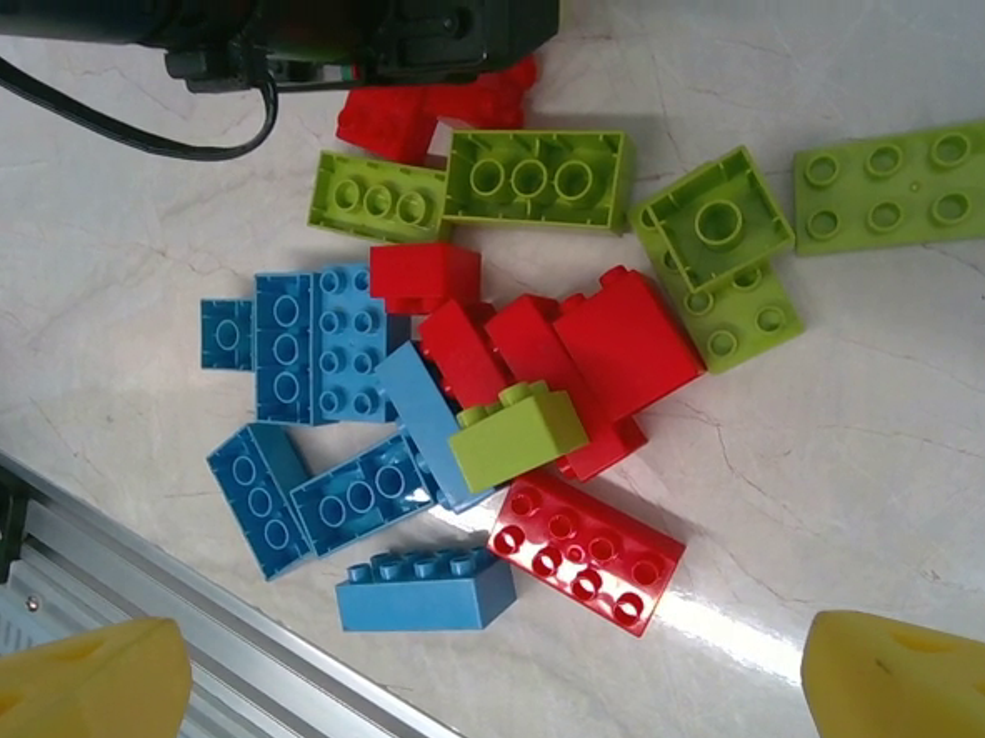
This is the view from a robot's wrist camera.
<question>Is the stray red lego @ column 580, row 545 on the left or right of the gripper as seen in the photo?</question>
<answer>right</answer>
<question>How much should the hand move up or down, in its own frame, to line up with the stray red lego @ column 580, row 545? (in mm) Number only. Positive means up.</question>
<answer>-74</answer>
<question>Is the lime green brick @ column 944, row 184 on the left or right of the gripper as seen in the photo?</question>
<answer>right</answer>
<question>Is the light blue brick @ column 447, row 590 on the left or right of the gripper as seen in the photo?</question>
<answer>left</answer>
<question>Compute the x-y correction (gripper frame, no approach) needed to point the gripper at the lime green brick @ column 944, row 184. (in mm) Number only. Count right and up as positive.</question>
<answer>130, 47</answer>
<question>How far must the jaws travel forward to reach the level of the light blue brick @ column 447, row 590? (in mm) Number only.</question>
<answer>116</answer>
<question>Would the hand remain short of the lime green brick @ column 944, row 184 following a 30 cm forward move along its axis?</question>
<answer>no</answer>
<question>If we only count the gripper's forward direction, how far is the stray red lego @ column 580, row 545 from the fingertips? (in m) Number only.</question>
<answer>0.116</answer>
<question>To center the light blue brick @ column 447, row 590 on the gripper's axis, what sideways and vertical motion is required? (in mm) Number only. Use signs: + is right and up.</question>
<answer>-15, -95</answer>
